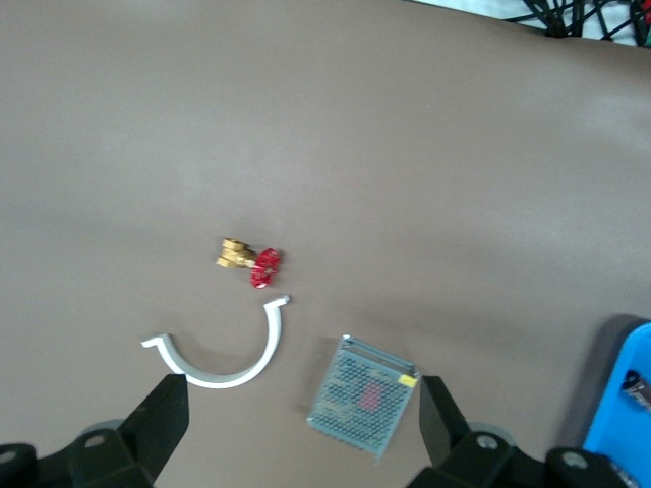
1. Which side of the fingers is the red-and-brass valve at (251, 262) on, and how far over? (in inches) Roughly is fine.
3 inches left
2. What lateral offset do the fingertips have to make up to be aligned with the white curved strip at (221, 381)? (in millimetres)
131 millimetres left
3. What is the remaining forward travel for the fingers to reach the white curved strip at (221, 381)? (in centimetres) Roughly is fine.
Approximately 34 centimetres
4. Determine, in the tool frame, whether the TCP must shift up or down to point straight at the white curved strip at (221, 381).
Down
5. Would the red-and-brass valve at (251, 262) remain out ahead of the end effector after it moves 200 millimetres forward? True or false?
True
